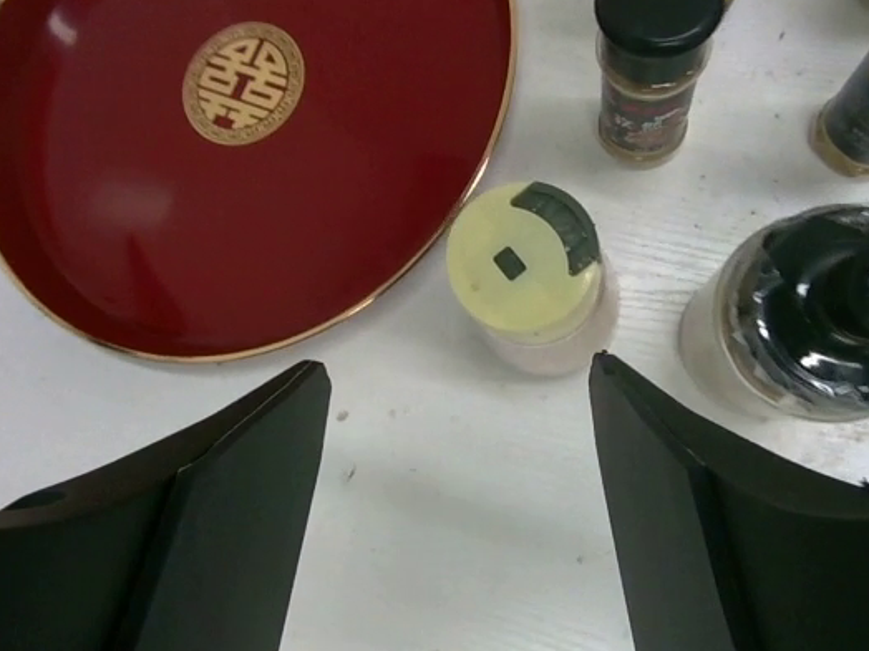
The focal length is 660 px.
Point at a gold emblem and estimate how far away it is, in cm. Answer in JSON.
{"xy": [241, 91], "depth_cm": 34.6}
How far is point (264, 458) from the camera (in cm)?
10.8
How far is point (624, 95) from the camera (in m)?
0.241
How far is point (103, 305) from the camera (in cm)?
33.4
